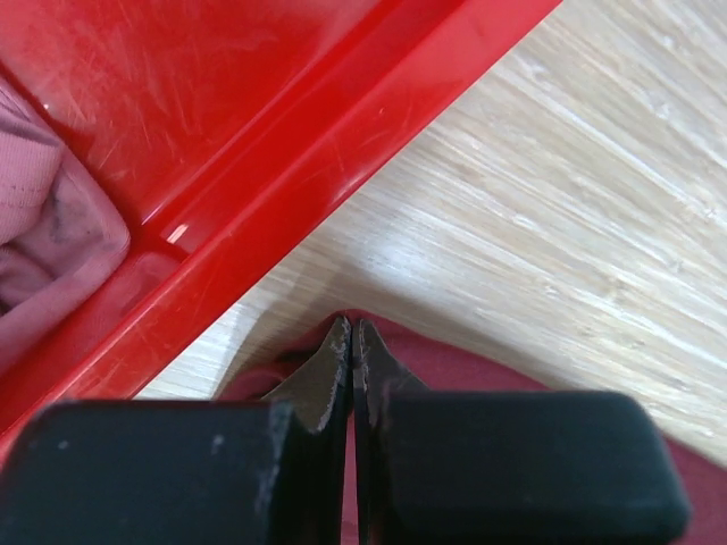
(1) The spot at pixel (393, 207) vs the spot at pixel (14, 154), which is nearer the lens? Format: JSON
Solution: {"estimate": "spot at pixel (14, 154)"}
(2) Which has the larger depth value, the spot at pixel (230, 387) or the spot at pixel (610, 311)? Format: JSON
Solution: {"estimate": "spot at pixel (610, 311)"}
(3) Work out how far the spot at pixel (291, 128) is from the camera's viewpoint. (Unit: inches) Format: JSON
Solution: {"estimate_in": 5.6}
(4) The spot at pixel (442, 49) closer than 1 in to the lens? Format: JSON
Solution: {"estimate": false}
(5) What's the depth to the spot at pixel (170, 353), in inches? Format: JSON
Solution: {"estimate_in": 3.7}
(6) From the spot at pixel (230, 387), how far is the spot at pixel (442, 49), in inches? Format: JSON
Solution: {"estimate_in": 6.2}
